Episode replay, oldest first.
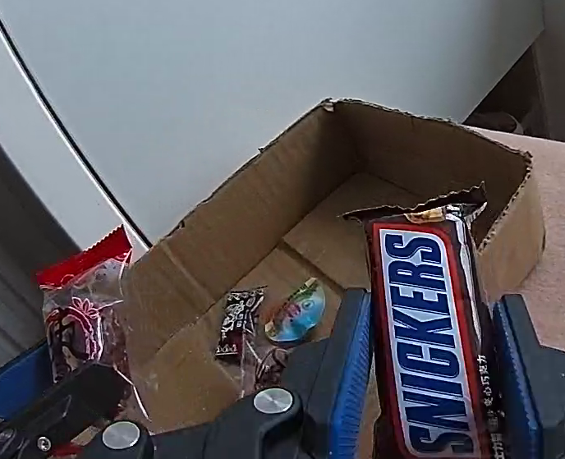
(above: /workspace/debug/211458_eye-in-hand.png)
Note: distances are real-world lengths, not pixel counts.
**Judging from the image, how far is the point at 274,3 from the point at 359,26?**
10.0 centimeters.

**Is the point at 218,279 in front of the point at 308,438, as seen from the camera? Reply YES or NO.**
NO.

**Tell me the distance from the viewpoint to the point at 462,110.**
57.4 centimeters.

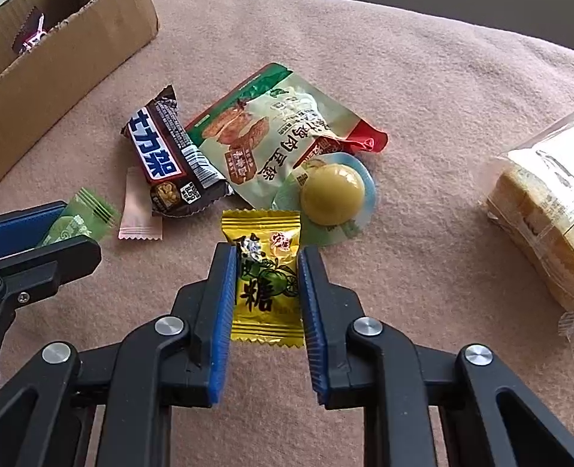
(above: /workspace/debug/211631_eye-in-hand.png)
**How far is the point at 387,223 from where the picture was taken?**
16.6 centimeters.

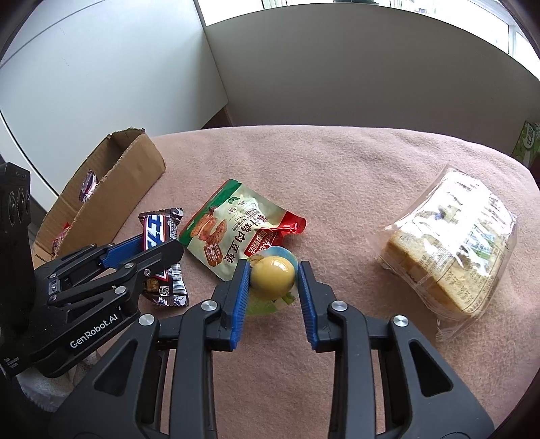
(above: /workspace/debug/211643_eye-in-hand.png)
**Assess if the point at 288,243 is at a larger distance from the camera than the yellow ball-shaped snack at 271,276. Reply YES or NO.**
YES.

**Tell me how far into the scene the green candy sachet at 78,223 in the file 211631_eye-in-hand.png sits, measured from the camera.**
13.9 centimeters.

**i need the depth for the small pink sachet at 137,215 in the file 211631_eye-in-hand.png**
17.7 centimeters.

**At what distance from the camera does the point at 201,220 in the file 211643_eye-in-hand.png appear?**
18.0 centimeters.

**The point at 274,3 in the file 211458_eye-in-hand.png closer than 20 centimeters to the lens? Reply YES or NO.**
NO.

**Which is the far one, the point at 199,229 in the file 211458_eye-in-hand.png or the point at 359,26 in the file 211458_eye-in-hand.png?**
The point at 359,26 in the file 211458_eye-in-hand.png.

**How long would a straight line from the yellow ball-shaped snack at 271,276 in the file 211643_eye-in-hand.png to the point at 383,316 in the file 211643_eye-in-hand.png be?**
8.0 centimeters.

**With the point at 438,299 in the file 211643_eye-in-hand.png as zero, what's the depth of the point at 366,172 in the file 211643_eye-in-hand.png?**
9.8 centimeters.

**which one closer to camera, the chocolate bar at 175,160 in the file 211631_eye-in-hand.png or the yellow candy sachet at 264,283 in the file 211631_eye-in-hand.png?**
The yellow candy sachet.

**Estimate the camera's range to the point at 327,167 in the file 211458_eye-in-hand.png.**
34.5 centimeters.

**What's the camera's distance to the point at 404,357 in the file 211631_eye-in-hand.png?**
7.5 centimeters.

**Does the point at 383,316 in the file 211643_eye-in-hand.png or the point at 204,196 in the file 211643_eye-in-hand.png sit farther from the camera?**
The point at 204,196 in the file 211643_eye-in-hand.png.

